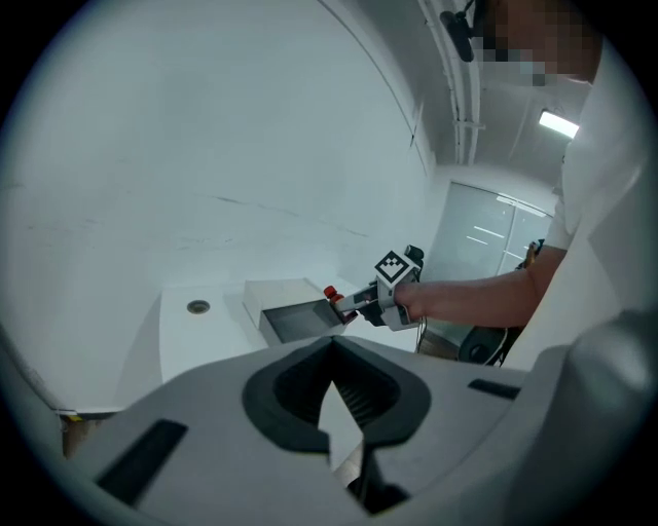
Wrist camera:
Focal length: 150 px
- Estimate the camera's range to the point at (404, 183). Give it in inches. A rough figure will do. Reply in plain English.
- Looking through the camera, the point at (404, 183) is about 47 inches away.
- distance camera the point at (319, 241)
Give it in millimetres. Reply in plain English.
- From the viewpoint of this photo, the point at (319, 241) is 765 millimetres away.
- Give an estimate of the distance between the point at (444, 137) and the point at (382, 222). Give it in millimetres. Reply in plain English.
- A straight line from the point at (444, 137) to the point at (382, 222) would be 2013 millimetres long.
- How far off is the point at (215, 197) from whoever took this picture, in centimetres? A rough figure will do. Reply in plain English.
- Looking through the camera, the point at (215, 197) is about 38 centimetres away.
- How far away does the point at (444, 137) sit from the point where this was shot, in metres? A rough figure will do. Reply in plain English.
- The point at (444, 137) has a depth from the camera of 1.57 metres.
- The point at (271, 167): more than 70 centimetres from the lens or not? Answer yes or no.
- no
